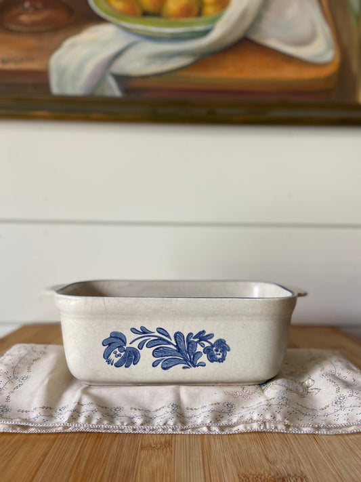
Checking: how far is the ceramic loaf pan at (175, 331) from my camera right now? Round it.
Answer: Approximately 54 cm
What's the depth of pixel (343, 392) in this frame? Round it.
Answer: Approximately 55 cm
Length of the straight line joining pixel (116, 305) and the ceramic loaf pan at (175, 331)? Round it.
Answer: Approximately 6 cm
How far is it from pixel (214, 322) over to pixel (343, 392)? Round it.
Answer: Approximately 14 cm
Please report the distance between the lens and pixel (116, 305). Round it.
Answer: Approximately 53 cm
